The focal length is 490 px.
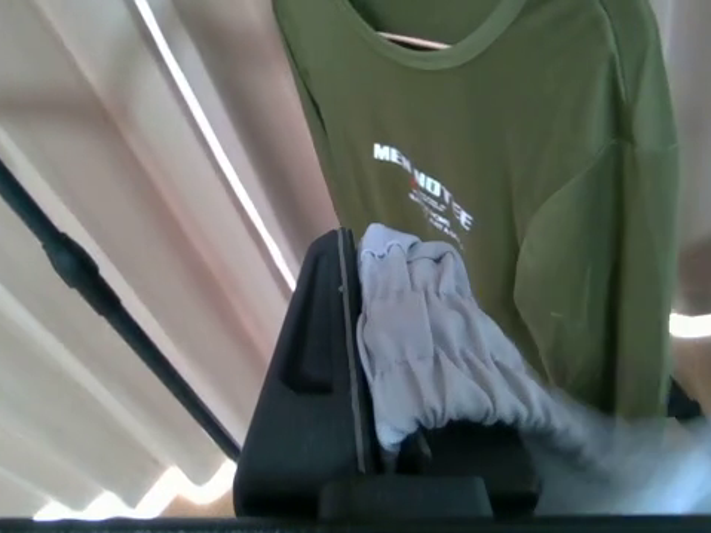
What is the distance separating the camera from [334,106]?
46.3 cm

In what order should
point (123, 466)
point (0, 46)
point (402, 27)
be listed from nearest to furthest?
point (402, 27), point (0, 46), point (123, 466)

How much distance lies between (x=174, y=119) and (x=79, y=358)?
0.474 metres

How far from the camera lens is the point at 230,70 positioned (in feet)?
1.775

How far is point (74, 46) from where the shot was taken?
522mm

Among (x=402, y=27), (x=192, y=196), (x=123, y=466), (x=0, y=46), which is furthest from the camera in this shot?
(x=123, y=466)

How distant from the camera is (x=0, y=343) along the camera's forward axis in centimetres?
74.0

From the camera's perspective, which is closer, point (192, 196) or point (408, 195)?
point (408, 195)

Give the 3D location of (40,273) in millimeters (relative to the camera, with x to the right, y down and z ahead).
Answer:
(-463, 11, 670)

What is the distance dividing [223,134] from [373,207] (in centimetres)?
21.7

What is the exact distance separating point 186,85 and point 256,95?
0.086 m

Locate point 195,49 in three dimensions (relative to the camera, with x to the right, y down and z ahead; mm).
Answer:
(-177, -239, 515)

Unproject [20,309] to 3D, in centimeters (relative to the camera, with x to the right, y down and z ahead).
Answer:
(-52.2, 6.7, 70.4)

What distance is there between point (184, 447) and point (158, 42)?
0.832 m

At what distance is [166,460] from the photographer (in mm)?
1038

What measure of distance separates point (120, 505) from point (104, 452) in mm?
238

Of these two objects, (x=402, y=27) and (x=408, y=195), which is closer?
(x=402, y=27)

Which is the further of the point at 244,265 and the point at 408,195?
the point at 244,265

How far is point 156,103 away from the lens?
0.561 m

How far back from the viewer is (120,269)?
0.671 metres

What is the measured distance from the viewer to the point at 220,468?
109.5 centimetres

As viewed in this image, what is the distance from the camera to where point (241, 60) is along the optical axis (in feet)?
1.810

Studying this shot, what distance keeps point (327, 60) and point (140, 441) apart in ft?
2.958
